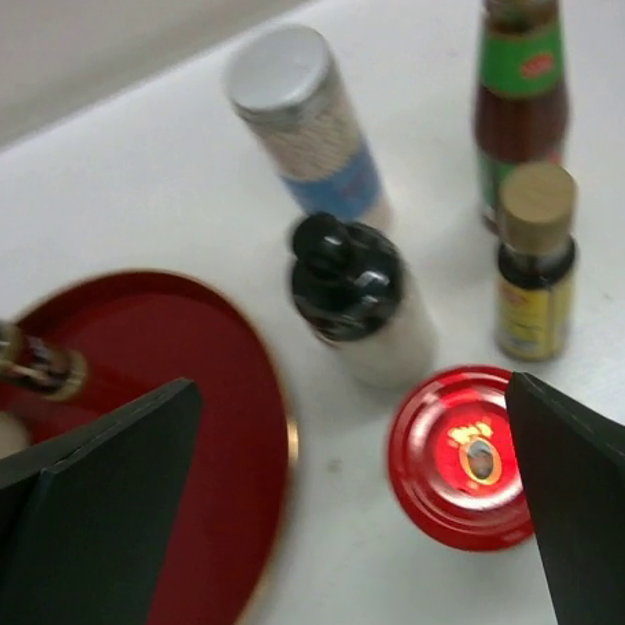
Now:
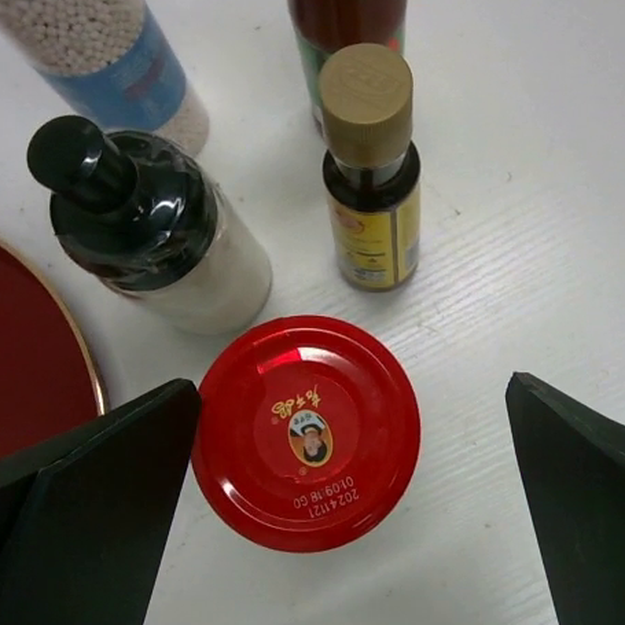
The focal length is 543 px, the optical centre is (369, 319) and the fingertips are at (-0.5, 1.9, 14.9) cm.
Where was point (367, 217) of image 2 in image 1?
[529, 294]
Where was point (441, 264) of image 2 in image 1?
[590, 342]
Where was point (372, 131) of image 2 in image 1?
[540, 226]
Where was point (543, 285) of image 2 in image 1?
out of view
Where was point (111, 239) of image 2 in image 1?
[328, 300]
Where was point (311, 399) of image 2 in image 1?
[484, 430]
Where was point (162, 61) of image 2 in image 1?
[369, 169]
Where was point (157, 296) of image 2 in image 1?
[351, 347]
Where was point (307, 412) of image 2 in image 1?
[480, 441]
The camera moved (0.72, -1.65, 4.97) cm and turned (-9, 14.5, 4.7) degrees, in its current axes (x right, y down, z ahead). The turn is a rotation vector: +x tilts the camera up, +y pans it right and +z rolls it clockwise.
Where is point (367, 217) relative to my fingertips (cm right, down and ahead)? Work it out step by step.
Same point in image 1: (529, 294)
Lens distortion: small
Corrected for the turn = (529, 294) rotated by (9, -14.5, -4.7) degrees = (383, 202)
Disparity in x = 383 - 367 = 16 px
Pixels from centre = 383 - 369 = 14 px
Depth = (focal length * move right - pixels from centre * move ahead) / disparity = (543 * 0.72 - 14 * 4.97) / 16 = (390.96 - 69.58) / 16 = 321.38 / 16 = 20.1 cm
Right of the camera = (x - centre x) * depth / focal length = (367 - 369) * 20.1 / 543 = -0.1 cm
Down from the camera = (y - centre y) * depth / focal length = (217 - 319) * 20.1 / 543 = -3.8 cm
Offset = (right, down, depth) - fingertips = (-0.1, -3.8, 20.1) - (-0.5, 1.9, 14.9) = (0.4, -5.7, 5.2) cm
Between the fingers? no
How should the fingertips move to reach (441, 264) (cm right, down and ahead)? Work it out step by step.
Same point in image 1: (590, 342)
Lens distortion: small
Corrected for the turn = (590, 342) rotated by (9, -14.5, -4.7) degrees = (441, 246)
Disparity in y = 246 - 264 = -18 px
Pixels from centre = 246 - 319 = -73 px
Depth = (focal length * move down - pixels from centre * move ahead) / disparity = (543 * (-1.65) - (-73) * 4.97) / (-18) = (-895.95 - (-362.81)) / (-18) = -533.14 / (-18) = 29.6 cm
Right of the camera = (x - centre x) * depth / focal length = (441 - 369) * 29.6 / 543 = 3.9 cm
Down from the camera = (y - centre y) * depth / focal length = (264 - 319) * 29.6 / 543 = -3.0 cm
Offset = (right, down, depth) - fingertips = (3.9, -3.0, 29.6) - (-0.5, 1.9, 14.9) = (4.4, -4.9, 14.7) cm
Between the fingers? no
